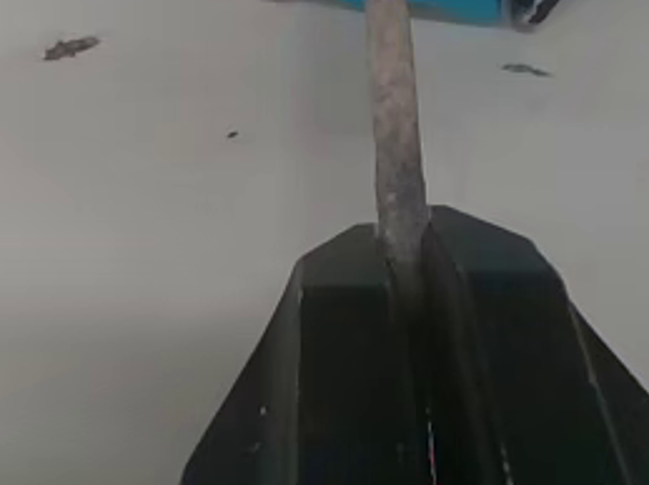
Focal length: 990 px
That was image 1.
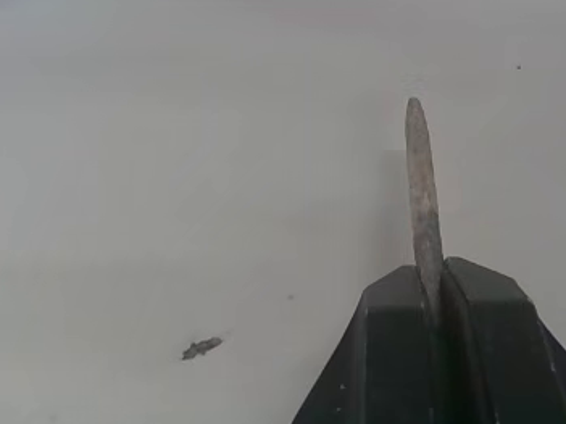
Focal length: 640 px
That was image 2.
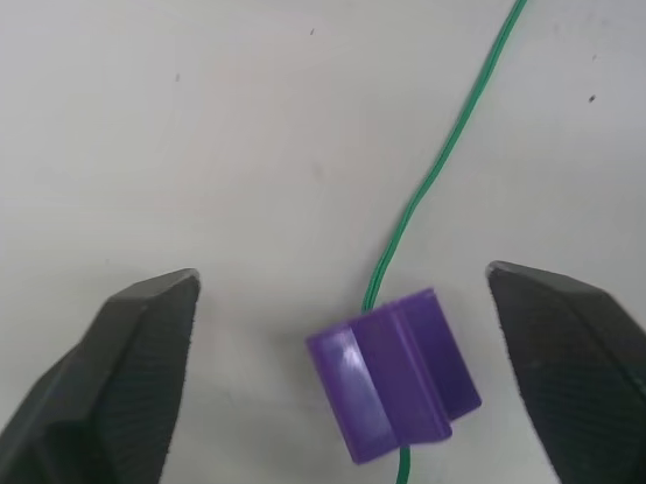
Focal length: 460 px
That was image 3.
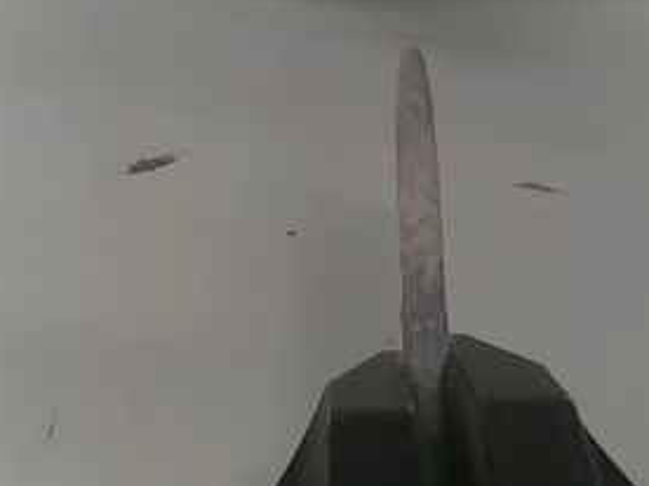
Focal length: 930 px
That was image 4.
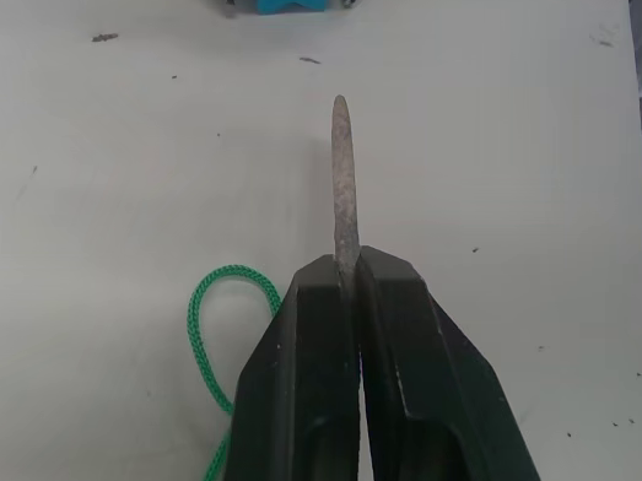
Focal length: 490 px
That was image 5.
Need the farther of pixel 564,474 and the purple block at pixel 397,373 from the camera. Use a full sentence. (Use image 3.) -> Comparing pixel 564,474 with the purple block at pixel 397,373, the object at greater depth is the purple block at pixel 397,373.
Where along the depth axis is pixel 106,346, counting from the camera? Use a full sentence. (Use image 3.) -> Pixel 106,346 is at a depth of 6.4cm.
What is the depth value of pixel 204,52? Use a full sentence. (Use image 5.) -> The distance between the lens and pixel 204,52 is 14.0cm.
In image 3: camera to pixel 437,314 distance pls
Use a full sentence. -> The camera sees pixel 437,314 at a depth of 10.8cm.
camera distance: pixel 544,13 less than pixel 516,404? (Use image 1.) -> No.
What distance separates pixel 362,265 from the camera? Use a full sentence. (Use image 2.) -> The camera sees pixel 362,265 at a depth of 11.7cm.
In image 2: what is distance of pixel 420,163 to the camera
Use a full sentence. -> The photo places pixel 420,163 at a depth of 11.7cm.
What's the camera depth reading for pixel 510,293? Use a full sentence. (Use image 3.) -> Pixel 510,293 appears at a camera distance of 9.6cm.
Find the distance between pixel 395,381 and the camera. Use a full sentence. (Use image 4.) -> By my estimate, pixel 395,381 is 8.3cm from the camera.
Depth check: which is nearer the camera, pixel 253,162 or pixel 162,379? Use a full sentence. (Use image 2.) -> In the depth comparison of pixel 253,162 and pixel 162,379, the closer one is pixel 162,379.
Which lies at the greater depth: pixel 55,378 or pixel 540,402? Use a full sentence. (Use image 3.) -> In terms of distance to the camera, between pixel 55,378 and pixel 540,402 the larger belongs to pixel 540,402.
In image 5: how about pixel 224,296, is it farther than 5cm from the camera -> Yes.
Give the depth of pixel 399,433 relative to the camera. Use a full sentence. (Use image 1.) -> The distance between the lens and pixel 399,433 is 6.5cm.
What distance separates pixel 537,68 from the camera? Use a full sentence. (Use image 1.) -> In camera coordinates, pixel 537,68 has a depth of 13.0cm.
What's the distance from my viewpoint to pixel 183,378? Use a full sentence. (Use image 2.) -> The camera is separated from pixel 183,378 by 11.0cm.
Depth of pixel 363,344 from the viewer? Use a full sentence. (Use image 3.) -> From the lens, pixel 363,344 is about 10.6cm away.
